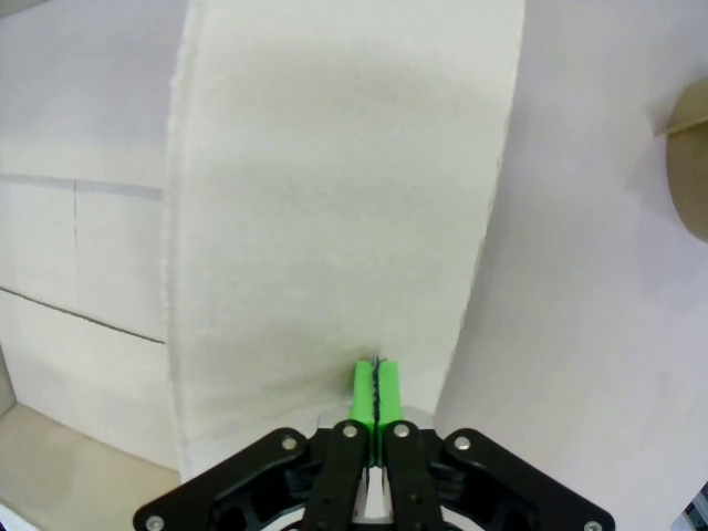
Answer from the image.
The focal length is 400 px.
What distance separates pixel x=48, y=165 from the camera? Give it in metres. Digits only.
0.194
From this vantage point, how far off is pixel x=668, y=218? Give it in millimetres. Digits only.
182
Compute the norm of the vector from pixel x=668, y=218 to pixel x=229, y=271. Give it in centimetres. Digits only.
23.9
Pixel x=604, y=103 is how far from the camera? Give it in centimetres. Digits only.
16.7
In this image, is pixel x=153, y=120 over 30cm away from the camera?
no
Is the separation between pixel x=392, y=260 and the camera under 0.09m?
no
